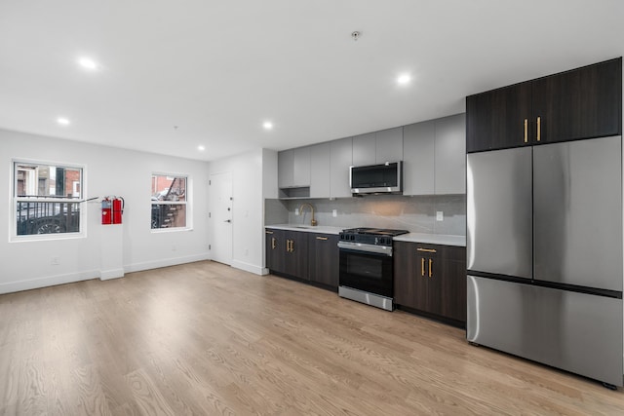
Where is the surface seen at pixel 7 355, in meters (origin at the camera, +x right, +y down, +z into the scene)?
(-2.71, 1.31, 2.30)

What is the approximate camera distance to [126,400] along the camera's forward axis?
1.79m

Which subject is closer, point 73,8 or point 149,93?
point 73,8

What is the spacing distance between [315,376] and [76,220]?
5.11 metres

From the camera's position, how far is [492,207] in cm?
245

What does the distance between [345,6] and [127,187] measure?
5.31 m

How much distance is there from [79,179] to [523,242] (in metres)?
6.59

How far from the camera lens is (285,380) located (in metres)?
2.01

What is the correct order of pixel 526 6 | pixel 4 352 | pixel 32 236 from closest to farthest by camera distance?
1. pixel 526 6
2. pixel 4 352
3. pixel 32 236

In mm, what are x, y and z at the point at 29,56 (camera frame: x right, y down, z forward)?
(-2160, -1156, 1979)

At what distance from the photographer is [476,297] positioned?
8.31 ft

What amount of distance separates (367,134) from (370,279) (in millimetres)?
2147

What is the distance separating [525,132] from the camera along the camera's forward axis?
7.59 ft

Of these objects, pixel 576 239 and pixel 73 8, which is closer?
pixel 73 8

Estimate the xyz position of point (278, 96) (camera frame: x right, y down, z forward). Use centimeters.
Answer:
(-35, -117, 272)

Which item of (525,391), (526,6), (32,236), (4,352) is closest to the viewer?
(526,6)

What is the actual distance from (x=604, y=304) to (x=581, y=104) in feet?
5.16

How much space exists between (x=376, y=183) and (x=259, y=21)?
264cm

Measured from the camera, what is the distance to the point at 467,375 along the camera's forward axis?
2.08 m

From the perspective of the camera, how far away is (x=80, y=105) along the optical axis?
2.92 m

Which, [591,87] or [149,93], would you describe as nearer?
[591,87]

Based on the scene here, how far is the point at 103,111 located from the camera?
122 inches

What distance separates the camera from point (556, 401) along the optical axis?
181 cm
